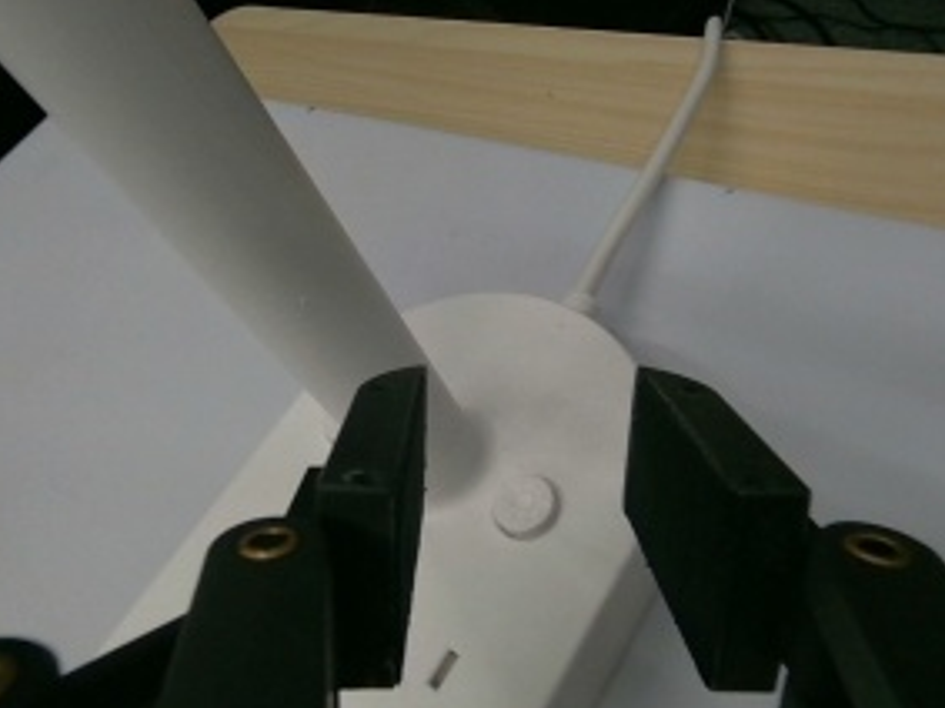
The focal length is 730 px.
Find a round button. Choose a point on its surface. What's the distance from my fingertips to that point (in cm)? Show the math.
Where the fingertips would meet: at (513, 412), depth ≈ 11.2 cm
Round button: at (522, 509), depth ≈ 15.0 cm
Forward = object depth − fingertip depth = 15.0 − 11.2 = 3.8 cm
Right of the fingertips ≈ 0.5 cm
Down from the fingertips ≈ 2.2 cm
Straight-line distance = √(forward² + right² + down²) = √(3.8² + 0.5² + 2.2²) = 4.4 cm
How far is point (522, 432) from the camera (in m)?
0.163
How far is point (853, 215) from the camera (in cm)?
20.0
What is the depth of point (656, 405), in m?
0.093
